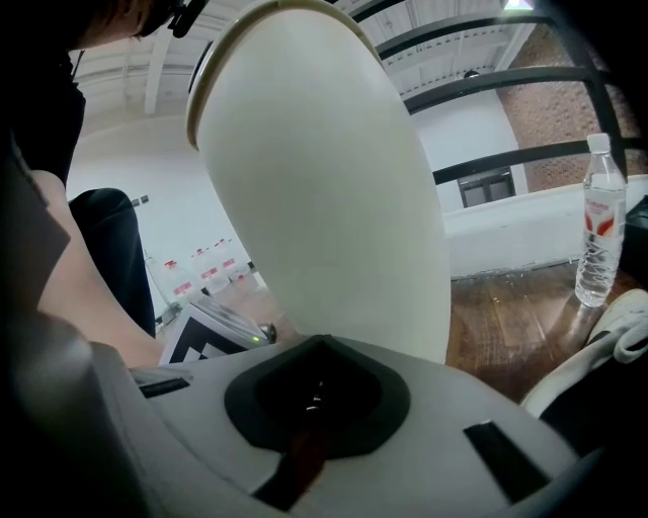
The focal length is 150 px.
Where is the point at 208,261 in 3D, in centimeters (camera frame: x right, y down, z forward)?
(-155.9, 6.4, 179.3)

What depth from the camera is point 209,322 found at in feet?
0.239

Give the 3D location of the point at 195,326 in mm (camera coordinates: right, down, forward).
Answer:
(-74, 41, 70)

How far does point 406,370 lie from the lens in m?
0.058

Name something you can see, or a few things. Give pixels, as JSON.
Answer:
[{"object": "water bottle", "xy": [598, 232]}]

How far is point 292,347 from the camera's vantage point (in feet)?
0.288

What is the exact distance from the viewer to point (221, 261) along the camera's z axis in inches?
75.50

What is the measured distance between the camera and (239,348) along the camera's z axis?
0.246 ft

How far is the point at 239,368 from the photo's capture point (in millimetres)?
61

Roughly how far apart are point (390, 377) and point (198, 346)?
0.339 ft

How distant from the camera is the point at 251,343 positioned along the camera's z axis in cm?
7.8

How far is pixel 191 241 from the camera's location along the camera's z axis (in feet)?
5.571
